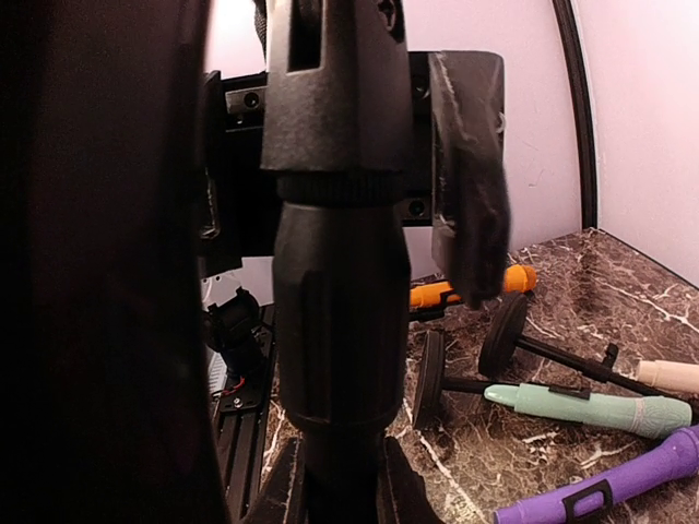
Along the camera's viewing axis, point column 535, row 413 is 13.0 inches out.
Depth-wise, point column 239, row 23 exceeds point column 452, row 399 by 5.3 inches.
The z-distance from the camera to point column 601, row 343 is 16.4 inches.
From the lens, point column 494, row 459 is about 13.1 inches away.
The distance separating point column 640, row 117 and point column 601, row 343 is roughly 16.5 inches.
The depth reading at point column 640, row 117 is 19.1 inches.
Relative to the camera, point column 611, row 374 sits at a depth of 12.9 inches.
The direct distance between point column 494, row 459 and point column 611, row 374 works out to 6.4 inches.
